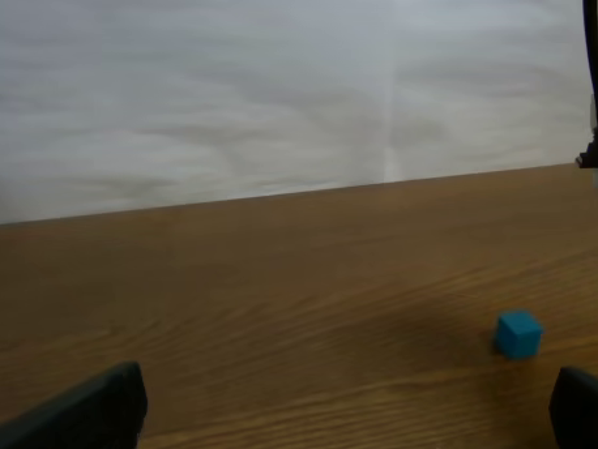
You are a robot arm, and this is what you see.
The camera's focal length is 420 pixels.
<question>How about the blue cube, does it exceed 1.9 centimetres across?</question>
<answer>Yes.</answer>
